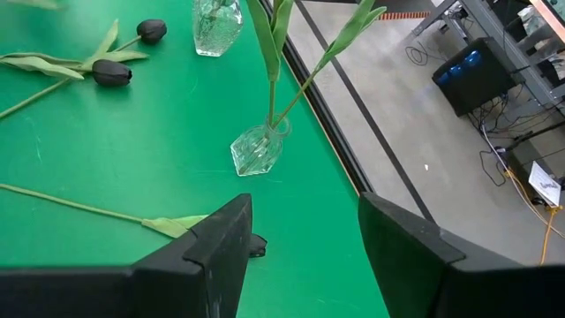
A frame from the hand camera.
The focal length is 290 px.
Prompt: For the hand to aim right at the small dark bud at pixel 110,71, up or down according to its camera?
Response: up

Prompt: Current distance from fingertips to the green stem at pixel 40,94, in cm?
Response: 41.4 cm

Prompt: How far in front of the end effector tip, along its axis, is the pale green leaf at pixel 30,63, in cm?
Response: 27.7 cm

Prompt: How far left/right must the TCP travel to sit in line with the pale green leaf at pixel 30,63, in cm?
Response: left by 32.6 cm

